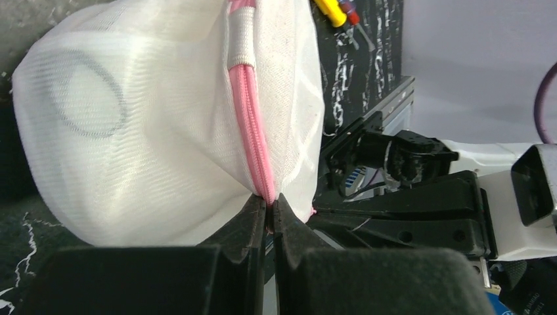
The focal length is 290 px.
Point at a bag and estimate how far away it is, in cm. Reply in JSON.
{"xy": [169, 93], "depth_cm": 13.6}
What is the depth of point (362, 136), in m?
0.494
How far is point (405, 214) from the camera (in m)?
0.206
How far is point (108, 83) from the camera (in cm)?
13.0
